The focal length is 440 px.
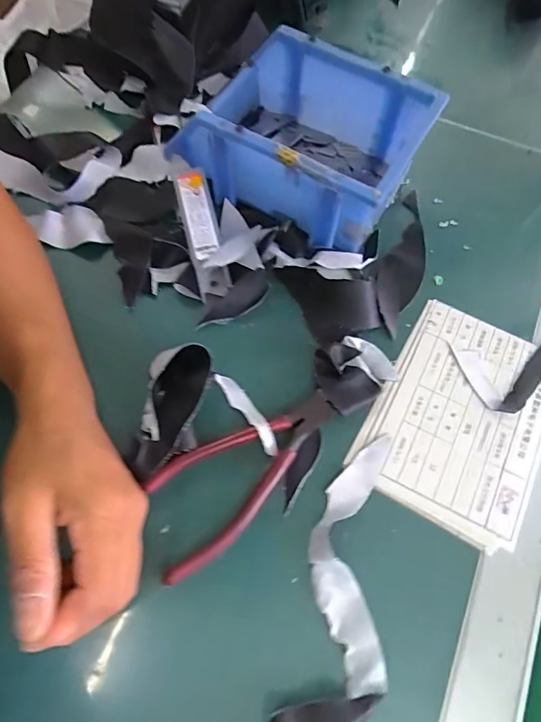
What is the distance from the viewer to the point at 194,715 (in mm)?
249

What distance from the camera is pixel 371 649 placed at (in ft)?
0.798

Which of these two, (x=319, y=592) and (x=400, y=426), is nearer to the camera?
(x=319, y=592)

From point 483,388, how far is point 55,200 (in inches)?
14.26

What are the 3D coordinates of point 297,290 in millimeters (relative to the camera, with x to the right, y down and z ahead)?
(20, -53, 332)

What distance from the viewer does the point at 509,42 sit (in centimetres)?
53.3

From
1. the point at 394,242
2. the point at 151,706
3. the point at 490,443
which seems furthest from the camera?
the point at 394,242

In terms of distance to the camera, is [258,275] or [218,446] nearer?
[218,446]

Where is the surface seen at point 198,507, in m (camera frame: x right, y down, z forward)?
(-0.044, 0.090, 0.272)

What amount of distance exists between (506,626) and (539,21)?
24.78 inches

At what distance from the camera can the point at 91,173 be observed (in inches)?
14.32

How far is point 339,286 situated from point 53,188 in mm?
254

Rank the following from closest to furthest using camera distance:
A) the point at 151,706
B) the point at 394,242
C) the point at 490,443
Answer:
the point at 151,706 < the point at 490,443 < the point at 394,242

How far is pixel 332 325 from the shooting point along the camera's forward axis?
0.319 m

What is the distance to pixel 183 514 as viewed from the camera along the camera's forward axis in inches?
10.65

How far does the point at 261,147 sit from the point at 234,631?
0.995 feet

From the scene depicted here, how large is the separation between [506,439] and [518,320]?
9.3 centimetres

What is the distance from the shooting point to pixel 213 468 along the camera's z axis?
27.8cm

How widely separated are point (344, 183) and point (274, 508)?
0.686 ft

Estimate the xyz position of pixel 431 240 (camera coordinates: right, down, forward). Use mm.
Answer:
(132, -99, 363)

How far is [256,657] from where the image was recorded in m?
0.255

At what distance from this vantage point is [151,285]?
33.3 centimetres

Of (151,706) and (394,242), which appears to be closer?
(151,706)
